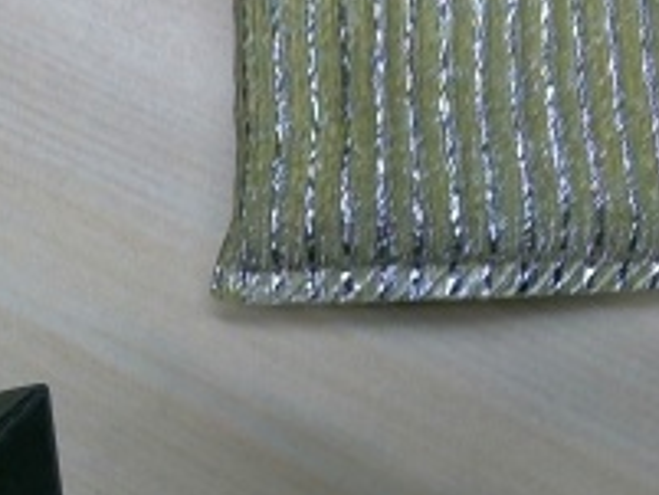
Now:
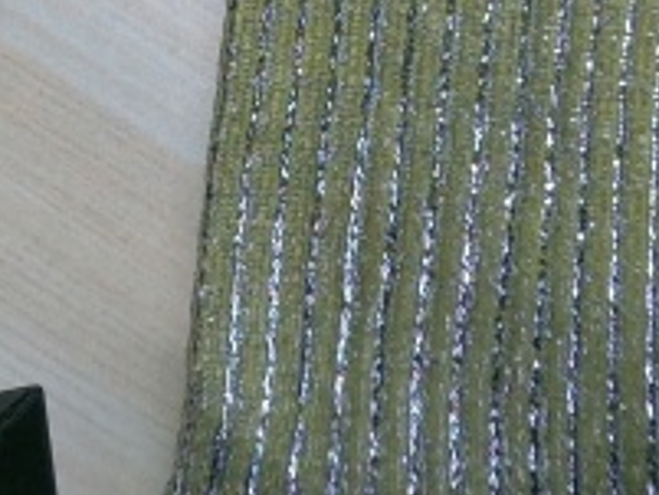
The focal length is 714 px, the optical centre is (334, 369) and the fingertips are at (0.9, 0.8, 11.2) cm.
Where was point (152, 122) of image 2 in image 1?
out of view
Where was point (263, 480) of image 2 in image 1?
[320, 200]
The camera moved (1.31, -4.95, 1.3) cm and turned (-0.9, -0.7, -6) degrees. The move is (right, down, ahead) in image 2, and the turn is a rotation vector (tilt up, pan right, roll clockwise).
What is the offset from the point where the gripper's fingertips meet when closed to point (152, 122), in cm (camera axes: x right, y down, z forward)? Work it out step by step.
Same point in image 1: out of view, so can't triangulate
Depth by eye ≈ 13.5 cm
Right of the camera = (x - centre x) * depth / focal length = (152 - 334) * 13.5 / 714 = -3.4 cm
Down from the camera = (y - centre y) * depth / focal length = (122 - 369) * 13.5 / 714 = -4.7 cm
Offset = (right, down, depth) - fingertips = (-3.4, -4.7, 13.5) - (0.9, 0.8, 11.2) = (-4.3, -5.5, 2.3) cm
Between the fingers? no
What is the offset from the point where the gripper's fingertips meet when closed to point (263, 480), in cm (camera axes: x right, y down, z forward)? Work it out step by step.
Same point in image 1: (320, 200)
Lens distortion: small
Corrected for the turn = (320, 200) rotated by (0.9, 0.7, 6) degrees = (347, 188)
Shift in y = 188 - 480 = -292 px
Pixels from centre = 188 - 369 = -181 px
Depth = (focal length * move down - pixels from centre * move ahead) / shift = (714 * (-4.95) - (-181) * 1.3) / (-292) = (-3534.3 - (-235.3)) / (-292) = -3299 / (-292) = 11.3 cm
Right of the camera = (x - centre x) * depth / focal length = (263 - 334) * 11.3 / 714 = -1.1 cm
Down from the camera = (y - centre y) * depth / focal length = (480 - 369) * 11.3 / 714 = 1.8 cm
Offset = (right, down, depth) - fingertips = (-1.1, 1.8, 11.3) - (0.9, 0.8, 11.2) = (-2.0, 1.0, 0.1) cm
Between the fingers? maybe
